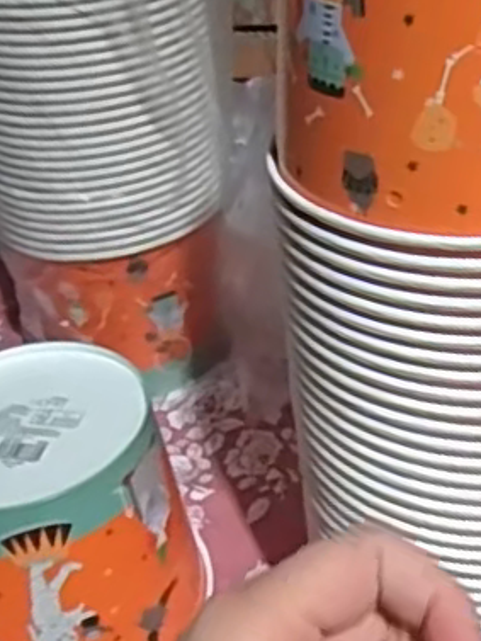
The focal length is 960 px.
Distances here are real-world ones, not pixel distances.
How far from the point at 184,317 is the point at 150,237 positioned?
0.076 m

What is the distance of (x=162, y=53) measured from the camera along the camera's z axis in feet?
1.886

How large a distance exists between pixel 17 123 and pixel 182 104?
4.14 inches

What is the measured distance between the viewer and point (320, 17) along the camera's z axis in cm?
31.4

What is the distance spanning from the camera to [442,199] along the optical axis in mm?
316

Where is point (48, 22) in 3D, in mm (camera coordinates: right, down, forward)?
(-113, -174, 549)

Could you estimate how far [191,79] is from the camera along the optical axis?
0.607m

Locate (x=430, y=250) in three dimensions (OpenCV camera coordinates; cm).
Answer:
(6.5, -2.4, 33.0)

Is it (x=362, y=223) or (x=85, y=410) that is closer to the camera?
(x=362, y=223)

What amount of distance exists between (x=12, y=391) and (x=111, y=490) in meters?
0.098

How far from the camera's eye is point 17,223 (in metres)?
0.644

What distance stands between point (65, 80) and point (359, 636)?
1.348 feet

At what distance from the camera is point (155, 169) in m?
0.622

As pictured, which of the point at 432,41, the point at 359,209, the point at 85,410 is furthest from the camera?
the point at 85,410

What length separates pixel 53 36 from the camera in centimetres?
55.6

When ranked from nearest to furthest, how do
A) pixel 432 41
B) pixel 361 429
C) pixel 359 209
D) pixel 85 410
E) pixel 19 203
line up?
pixel 432 41 → pixel 359 209 → pixel 361 429 → pixel 85 410 → pixel 19 203

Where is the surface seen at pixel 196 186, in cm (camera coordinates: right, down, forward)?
(-3.0, -9.2, 64.9)

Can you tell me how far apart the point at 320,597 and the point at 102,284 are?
43.0cm

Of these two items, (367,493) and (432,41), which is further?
(367,493)

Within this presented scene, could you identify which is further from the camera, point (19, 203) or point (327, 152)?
point (19, 203)

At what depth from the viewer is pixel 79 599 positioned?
486mm

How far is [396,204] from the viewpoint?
32.4 cm

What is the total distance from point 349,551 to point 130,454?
0.242m
